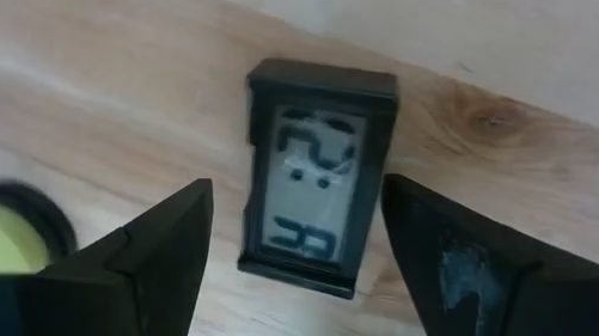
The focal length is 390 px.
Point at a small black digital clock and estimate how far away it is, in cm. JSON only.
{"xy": [325, 108], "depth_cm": 8.7}
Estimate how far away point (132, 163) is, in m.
0.122
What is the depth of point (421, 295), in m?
0.086
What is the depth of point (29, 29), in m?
0.110
